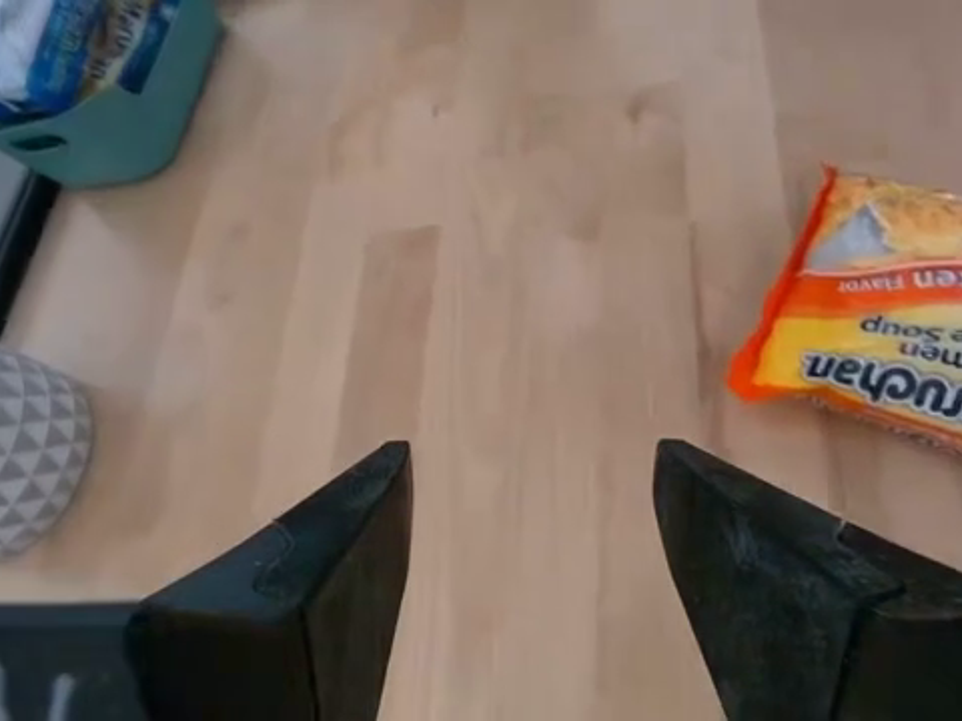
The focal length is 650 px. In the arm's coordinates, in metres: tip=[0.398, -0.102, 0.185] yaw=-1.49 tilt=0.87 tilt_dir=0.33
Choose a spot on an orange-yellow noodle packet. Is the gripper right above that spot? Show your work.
Orange-yellow noodle packet: pixel (936, 329)
Going straight down, the gripper lands at: (636, 614)
Error right in the picture: about 0.126 m
Error up in the picture: about 0.091 m
Picture right, in the arm's axes = (cos(yaw), sin(yaw)) = (cos(-1.49), sin(-1.49)) = (0.081, -0.997)
Picture up, in the arm's axes = (-sin(yaw), cos(yaw)) = (0.997, 0.081)
Move = error right * picture right + error up * picture up = 0.126 * (0.081, -0.997) + 0.091 * (0.997, 0.081) = (0.101, -0.118) m
Goal = tip + move = (0.398, -0.102) + (0.101, -0.118) = (0.499, -0.220) m
Length of the move = sqrt(0.101^2 + (-0.118)^2) = 0.155 m
Lined up (within 0.02 m)? 0.155 >= 0.02, so no
